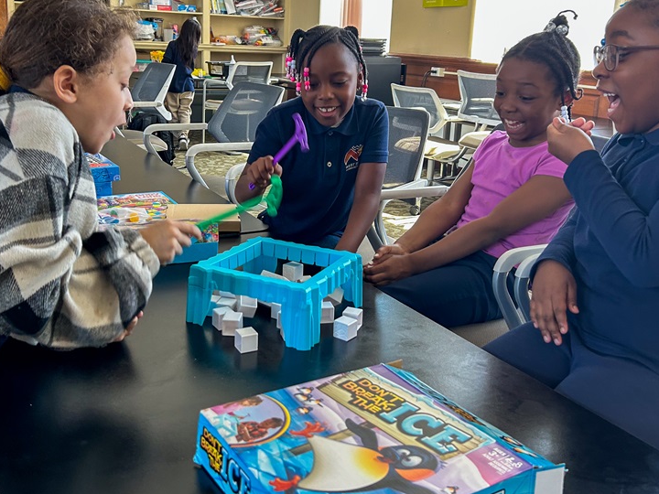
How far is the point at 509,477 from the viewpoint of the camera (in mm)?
556

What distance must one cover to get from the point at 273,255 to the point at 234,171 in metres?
1.27

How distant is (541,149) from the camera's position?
163 cm

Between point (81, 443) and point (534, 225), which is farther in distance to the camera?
point (534, 225)

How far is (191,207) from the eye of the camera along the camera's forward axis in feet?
4.63

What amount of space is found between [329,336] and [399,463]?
42 cm

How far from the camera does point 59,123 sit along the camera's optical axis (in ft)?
2.71

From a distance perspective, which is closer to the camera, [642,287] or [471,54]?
[642,287]

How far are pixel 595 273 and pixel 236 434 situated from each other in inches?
30.9

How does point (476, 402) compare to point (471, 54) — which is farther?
point (471, 54)

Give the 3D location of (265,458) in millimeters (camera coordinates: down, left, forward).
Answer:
(178, 53, 571)

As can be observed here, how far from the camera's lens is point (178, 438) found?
2.32 ft

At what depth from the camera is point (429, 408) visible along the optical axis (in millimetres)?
666

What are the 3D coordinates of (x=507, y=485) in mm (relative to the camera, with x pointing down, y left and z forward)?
(197, -148, 557)

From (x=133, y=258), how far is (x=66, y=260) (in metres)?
0.11

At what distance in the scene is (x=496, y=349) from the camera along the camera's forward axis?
4.06ft

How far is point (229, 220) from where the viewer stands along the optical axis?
145 cm

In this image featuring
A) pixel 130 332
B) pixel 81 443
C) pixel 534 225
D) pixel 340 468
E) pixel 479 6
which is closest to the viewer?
pixel 340 468

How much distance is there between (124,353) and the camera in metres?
0.91

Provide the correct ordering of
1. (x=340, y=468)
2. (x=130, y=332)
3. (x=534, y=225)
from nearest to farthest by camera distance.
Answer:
(x=340, y=468) → (x=130, y=332) → (x=534, y=225)

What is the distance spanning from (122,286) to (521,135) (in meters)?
1.14

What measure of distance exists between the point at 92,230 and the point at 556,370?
80 cm

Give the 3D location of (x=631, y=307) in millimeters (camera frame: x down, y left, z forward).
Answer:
(99, -491, 1086)
